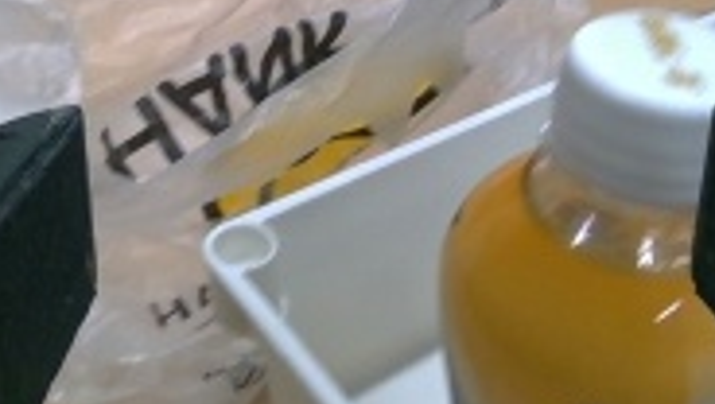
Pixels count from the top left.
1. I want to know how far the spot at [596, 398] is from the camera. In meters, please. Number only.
0.138
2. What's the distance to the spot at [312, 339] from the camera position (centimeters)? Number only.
25.9
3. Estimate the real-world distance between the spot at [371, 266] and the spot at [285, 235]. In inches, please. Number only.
1.4
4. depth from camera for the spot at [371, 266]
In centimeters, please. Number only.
26.2
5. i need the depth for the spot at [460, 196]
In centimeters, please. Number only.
27.2
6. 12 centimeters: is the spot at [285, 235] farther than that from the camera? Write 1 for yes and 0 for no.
1
